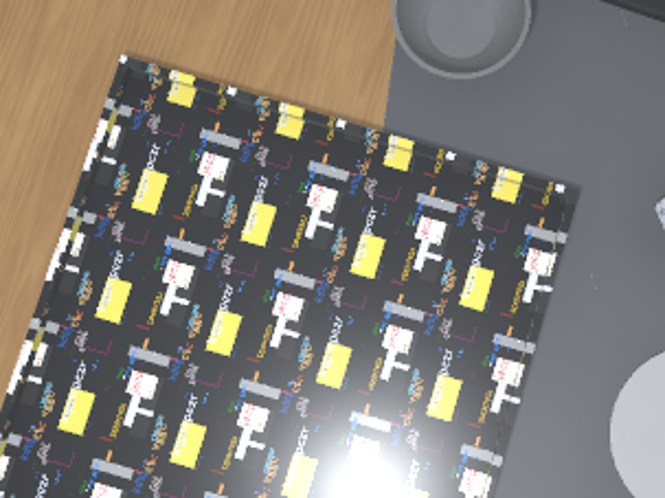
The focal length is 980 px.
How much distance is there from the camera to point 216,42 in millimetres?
605

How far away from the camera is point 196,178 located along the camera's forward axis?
59.2 centimetres

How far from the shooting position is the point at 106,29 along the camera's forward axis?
2.014 ft

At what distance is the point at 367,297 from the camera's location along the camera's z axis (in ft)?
1.878

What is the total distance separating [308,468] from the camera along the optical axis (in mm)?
566

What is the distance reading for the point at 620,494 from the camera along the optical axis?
1.790ft

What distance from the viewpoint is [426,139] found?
0.581 m

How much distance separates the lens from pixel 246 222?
0.586m
